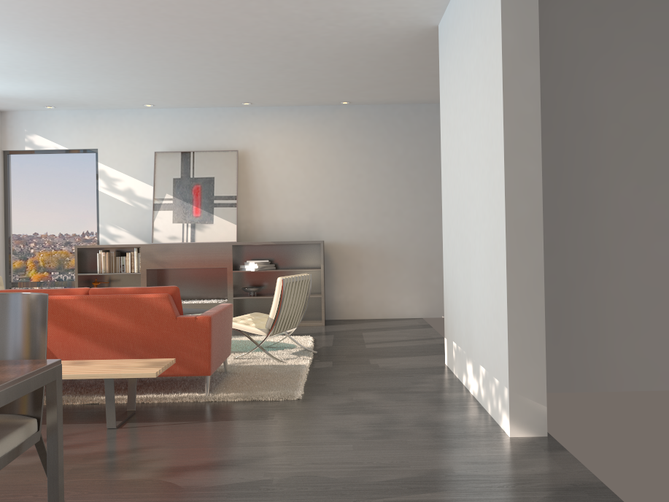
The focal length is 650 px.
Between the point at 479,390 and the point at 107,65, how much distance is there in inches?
209

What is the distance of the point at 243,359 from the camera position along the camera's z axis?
20.3ft

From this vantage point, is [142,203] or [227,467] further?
[142,203]

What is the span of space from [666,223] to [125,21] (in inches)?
189

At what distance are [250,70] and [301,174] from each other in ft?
7.57

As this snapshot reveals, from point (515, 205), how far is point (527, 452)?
1.38 metres

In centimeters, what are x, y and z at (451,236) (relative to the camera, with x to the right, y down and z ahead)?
(100, -12, 552)

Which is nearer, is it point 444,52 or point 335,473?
point 335,473

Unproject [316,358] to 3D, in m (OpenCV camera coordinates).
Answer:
(-0.17, 1.06, 6.41)

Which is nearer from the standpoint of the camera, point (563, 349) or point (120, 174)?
point (563, 349)

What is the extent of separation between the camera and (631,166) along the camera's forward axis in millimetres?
4789

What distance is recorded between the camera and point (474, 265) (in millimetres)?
4637

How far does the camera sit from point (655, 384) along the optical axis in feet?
15.8

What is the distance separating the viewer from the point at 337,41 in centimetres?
642

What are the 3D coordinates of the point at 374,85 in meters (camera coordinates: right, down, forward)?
(0.51, -2.13, 8.25)

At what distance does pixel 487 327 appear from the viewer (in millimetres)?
4271

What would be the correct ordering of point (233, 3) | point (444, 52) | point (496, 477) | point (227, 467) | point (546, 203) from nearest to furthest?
1. point (496, 477)
2. point (227, 467)
3. point (546, 203)
4. point (233, 3)
5. point (444, 52)

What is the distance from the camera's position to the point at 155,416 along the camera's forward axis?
4383mm

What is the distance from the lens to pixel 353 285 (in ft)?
31.2

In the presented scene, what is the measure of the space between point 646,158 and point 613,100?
0.50 meters

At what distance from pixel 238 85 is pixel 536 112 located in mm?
5184

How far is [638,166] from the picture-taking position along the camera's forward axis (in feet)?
15.7

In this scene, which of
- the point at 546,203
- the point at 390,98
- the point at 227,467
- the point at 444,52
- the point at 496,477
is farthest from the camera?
the point at 390,98
